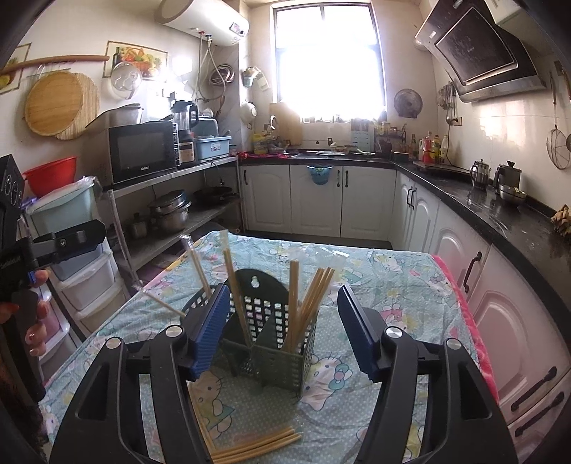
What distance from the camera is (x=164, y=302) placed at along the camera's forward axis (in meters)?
0.437

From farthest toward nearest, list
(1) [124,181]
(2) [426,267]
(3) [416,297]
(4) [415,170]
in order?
(4) [415,170], (1) [124,181], (2) [426,267], (3) [416,297]

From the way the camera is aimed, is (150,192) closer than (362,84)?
Yes

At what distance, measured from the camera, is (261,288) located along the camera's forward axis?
28.3 cm

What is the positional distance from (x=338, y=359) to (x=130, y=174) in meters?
1.030

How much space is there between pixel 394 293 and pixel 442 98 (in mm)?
1975

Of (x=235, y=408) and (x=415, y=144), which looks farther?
(x=415, y=144)

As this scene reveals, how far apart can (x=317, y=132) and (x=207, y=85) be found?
1165 mm

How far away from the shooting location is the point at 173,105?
3.423 feet

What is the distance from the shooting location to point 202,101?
63.71 inches

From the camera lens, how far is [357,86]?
1.711m

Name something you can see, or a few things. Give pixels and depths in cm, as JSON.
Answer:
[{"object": "caddy", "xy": [286, 364], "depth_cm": 22.6}, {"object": "chopsticks", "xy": [308, 307], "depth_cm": 25.7}]

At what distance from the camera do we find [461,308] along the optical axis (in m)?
0.333

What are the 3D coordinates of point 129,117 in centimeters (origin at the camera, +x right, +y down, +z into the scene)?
(-70.8, -53.6, 70.8)

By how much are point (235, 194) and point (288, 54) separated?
1.663 m

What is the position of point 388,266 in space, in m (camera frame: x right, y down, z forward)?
(0.274, 0.084, 0.522)

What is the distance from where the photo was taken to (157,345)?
0.064 m

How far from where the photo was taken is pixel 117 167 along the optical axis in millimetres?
716
